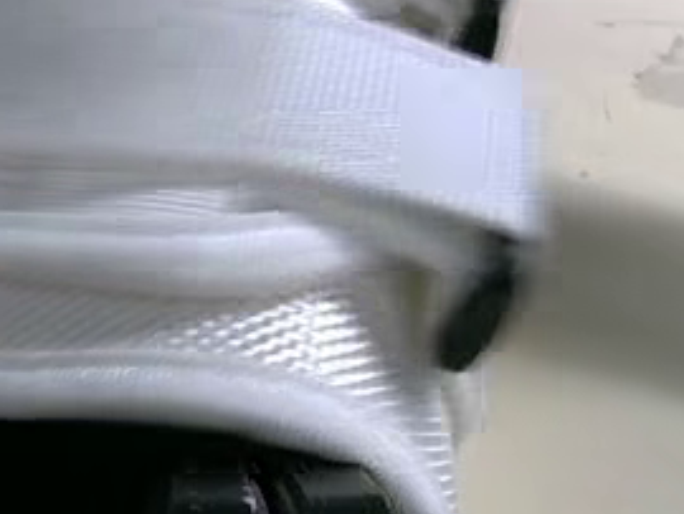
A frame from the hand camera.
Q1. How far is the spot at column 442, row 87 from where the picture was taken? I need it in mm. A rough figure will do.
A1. Around 101 millimeters

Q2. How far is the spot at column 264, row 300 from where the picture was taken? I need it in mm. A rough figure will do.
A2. Around 89 millimeters

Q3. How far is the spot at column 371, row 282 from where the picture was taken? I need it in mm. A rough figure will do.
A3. Around 96 millimeters

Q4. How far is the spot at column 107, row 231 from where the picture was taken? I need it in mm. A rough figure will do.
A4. Around 87 millimeters

